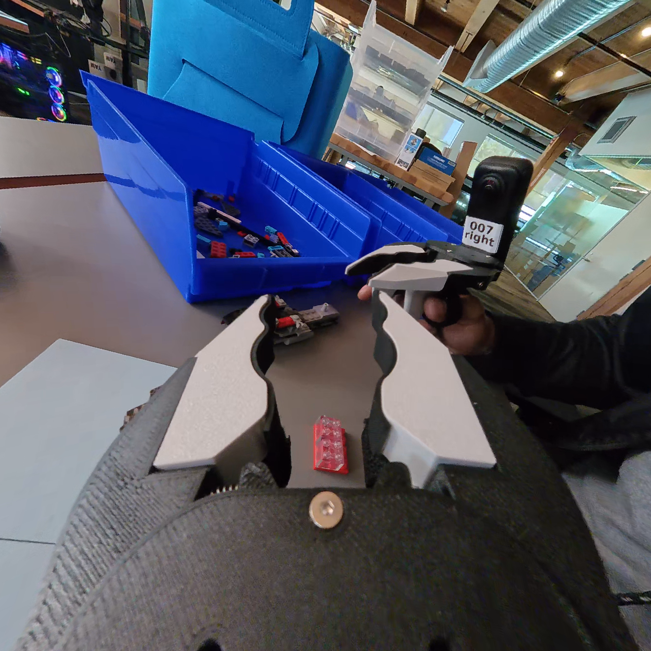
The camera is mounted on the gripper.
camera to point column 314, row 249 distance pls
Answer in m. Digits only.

0.382

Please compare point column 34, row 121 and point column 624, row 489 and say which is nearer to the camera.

point column 624, row 489

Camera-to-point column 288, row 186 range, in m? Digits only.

0.397

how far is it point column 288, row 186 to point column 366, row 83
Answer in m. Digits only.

1.466

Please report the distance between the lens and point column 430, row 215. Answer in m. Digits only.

0.695

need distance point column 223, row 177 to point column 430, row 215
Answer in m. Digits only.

0.502

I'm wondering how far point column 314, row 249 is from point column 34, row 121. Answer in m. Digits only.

0.445

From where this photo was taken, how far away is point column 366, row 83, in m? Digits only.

1.399

